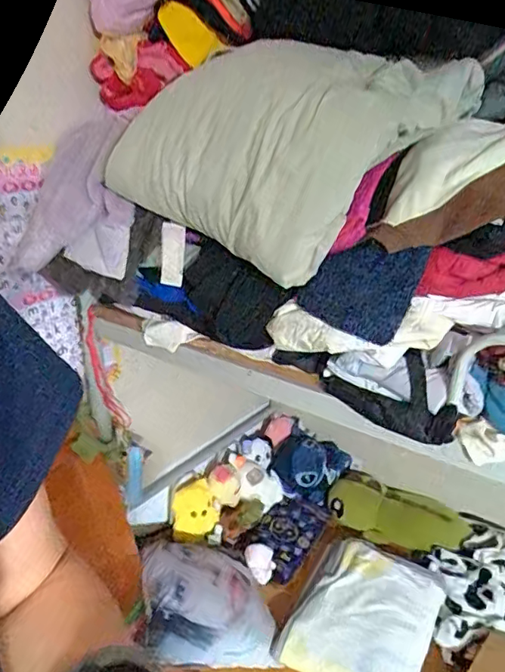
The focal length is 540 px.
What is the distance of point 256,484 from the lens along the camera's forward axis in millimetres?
1988

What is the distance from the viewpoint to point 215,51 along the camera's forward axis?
3.707ft

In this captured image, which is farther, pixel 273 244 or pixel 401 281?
pixel 273 244

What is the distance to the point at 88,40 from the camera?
1246mm

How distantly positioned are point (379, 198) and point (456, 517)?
4.108 ft

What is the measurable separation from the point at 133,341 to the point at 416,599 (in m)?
1.066

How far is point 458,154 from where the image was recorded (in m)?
0.883

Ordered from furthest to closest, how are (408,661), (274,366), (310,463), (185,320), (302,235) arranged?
(310,463) > (408,661) > (185,320) > (274,366) > (302,235)

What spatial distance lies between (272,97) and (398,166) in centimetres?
27.5

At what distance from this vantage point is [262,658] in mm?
1398

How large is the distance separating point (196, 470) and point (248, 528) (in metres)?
0.272

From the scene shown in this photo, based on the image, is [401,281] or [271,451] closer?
[401,281]

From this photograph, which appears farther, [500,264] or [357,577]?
[357,577]

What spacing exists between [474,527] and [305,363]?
1.126 metres

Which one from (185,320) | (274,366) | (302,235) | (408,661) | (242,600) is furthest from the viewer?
(242,600)

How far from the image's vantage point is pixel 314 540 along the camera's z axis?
72.22 inches

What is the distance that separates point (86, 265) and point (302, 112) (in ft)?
1.873

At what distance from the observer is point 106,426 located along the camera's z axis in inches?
57.25

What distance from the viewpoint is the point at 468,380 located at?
2.716ft

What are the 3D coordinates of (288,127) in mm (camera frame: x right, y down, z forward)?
(59, -344, 884)

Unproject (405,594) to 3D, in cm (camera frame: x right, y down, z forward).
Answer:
(43.5, 73.5, 152.6)

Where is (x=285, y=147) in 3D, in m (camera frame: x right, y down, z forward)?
(0.055, -0.316, 0.900)

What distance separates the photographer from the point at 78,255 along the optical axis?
116.8 cm
